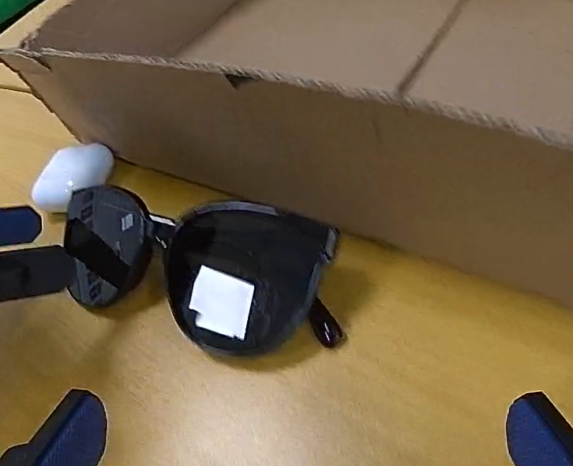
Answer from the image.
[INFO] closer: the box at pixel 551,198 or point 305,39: the box at pixel 551,198
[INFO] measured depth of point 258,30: 310 mm
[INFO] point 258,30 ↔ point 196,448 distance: 263 mm
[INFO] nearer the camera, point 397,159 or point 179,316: point 397,159
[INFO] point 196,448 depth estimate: 153 mm
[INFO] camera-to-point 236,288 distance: 167 mm
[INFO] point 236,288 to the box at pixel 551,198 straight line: 106 mm
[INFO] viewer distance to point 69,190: 233 mm
